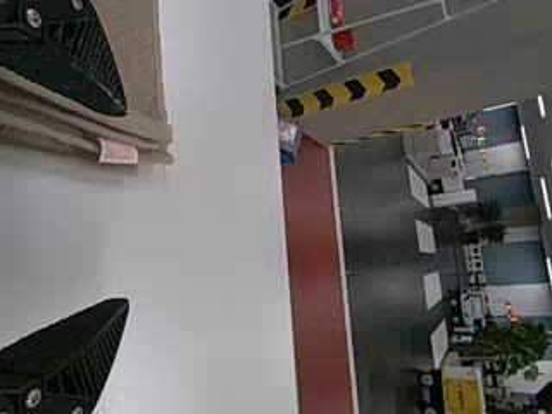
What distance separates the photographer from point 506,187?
1231.2 centimetres

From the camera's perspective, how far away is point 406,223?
544.5 cm

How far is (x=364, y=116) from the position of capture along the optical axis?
2.395m

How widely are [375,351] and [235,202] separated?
3.433 m

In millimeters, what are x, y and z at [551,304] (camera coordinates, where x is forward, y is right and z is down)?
(11638, 8595, 3048)

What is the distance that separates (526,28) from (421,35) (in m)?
0.451

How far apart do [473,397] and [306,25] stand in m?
4.414

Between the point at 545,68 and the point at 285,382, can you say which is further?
the point at 545,68

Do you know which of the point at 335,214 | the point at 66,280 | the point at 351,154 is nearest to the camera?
the point at 66,280

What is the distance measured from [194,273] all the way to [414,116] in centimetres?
240.7

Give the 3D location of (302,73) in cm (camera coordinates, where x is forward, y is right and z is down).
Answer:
(219.6, 15.7, -78.6)

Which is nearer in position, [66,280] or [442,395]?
[66,280]

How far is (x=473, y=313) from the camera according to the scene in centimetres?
809.3

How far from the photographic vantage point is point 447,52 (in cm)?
184.1

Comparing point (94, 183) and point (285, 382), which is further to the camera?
point (285, 382)

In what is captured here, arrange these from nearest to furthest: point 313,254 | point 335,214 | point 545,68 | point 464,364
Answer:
point 545,68, point 313,254, point 335,214, point 464,364

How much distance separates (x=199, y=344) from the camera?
0.320 m

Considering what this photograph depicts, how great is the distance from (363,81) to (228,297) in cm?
193.6

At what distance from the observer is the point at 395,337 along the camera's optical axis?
4.100 metres

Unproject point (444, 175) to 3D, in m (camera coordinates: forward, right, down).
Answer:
(7.991, 3.593, -0.683)

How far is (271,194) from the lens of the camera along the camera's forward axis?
1.496 feet

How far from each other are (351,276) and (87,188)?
306.6 cm

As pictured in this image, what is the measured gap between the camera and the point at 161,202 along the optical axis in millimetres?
304
